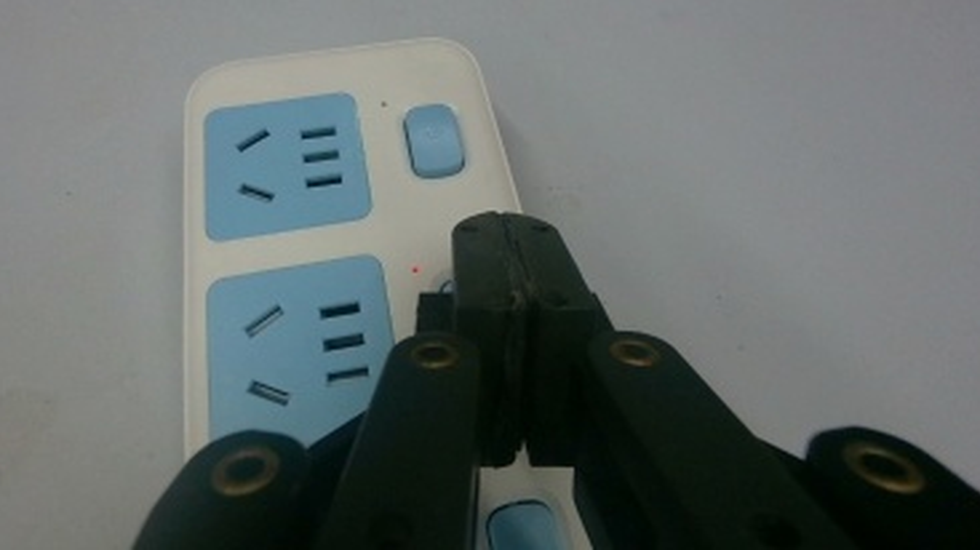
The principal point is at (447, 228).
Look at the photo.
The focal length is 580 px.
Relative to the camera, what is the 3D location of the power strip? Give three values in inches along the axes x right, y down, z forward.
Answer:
(-1.4, -0.4, 4.8)
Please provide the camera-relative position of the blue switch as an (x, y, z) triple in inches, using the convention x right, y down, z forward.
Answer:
(-0.1, -0.8, 5.0)
